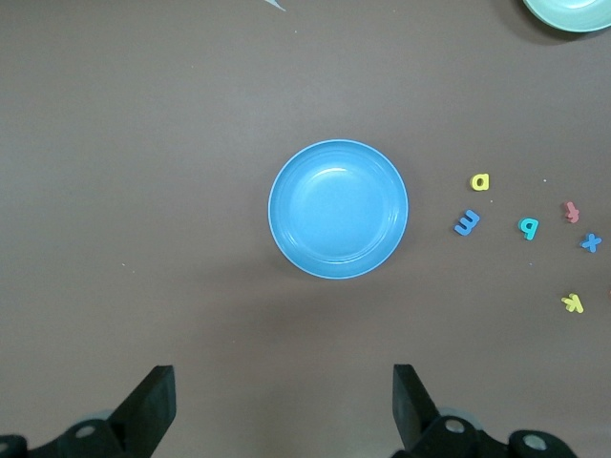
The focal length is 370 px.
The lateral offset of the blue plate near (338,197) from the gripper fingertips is 53 millimetres right.
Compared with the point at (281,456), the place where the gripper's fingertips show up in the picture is higher.
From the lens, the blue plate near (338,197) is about 535 millimetres away.
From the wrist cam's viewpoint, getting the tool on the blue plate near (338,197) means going up.
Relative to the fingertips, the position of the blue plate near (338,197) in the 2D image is higher.
